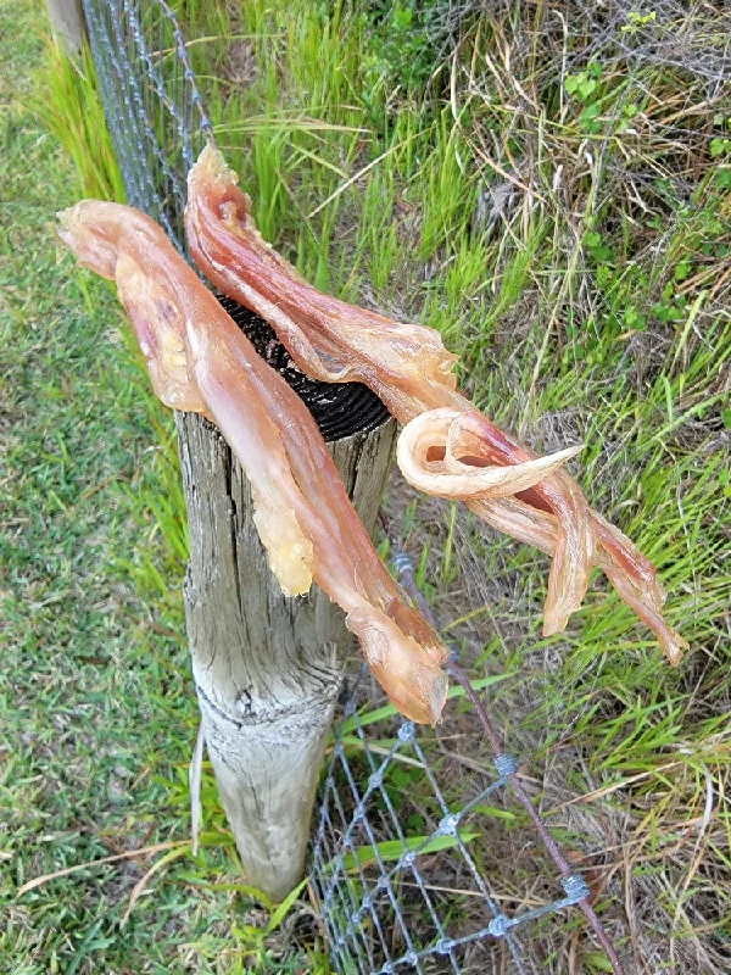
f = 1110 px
Could you estimate how far the surface at x=314, y=373 is from the camera in inches? Roughly is fine. Leave out the unit. 33
Which one is closer to the lens, the weathered wood post at x=269, y=633 or the surface at x=606, y=829, in this image? weathered wood post at x=269, y=633
What's the z-distance of the surface at x=707, y=824 from the camera in inches? Roughly is fine. Leave out the unit. 50
